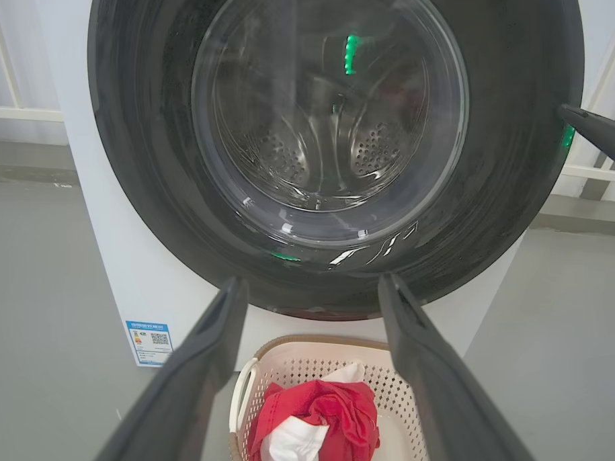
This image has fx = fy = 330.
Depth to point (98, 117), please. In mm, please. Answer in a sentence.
From where the picture was taken, point (98, 117) is about 342mm away.
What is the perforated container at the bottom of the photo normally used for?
Holding laundry
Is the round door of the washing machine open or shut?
Shut
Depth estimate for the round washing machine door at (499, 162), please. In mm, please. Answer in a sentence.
In this image, the depth of the round washing machine door at (499, 162) is roughly 343mm.
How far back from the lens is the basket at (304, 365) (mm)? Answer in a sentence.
The scene depth at the basket at (304, 365) is 540mm.
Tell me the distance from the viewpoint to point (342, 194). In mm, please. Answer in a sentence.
The distance between the lens and point (342, 194) is 442mm.
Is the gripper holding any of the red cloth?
No, it isn't
